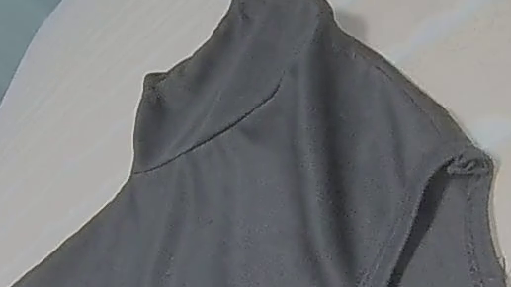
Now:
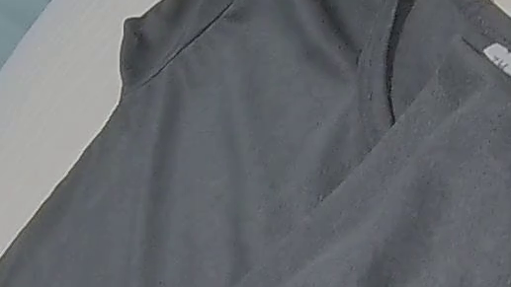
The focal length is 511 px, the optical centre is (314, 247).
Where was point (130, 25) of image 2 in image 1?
[152, 81]
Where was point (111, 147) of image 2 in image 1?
[115, 230]
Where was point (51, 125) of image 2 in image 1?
[72, 143]
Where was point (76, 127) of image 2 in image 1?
[92, 165]
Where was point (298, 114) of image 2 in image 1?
out of view
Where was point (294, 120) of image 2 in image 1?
out of view
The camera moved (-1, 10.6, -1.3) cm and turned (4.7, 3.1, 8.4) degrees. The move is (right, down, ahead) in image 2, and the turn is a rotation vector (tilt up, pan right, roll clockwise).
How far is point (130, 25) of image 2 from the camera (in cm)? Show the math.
Same point in image 1: (152, 81)
Lens distortion: too large to triangulate
Depth ≈ 38.0 cm
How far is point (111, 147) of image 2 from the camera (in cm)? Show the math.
Same point in image 1: (115, 230)
Lens distortion: too large to triangulate
Depth ≈ 33.8 cm
